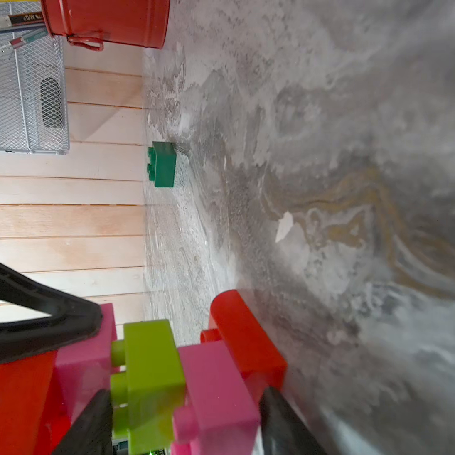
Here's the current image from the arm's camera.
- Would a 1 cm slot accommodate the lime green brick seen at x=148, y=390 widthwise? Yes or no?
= No.
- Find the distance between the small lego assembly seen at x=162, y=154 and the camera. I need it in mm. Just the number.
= 260
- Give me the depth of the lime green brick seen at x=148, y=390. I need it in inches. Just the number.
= 3.5
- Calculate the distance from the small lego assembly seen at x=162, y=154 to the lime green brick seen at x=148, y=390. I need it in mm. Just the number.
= 211
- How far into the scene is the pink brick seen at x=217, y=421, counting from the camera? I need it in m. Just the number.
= 0.081
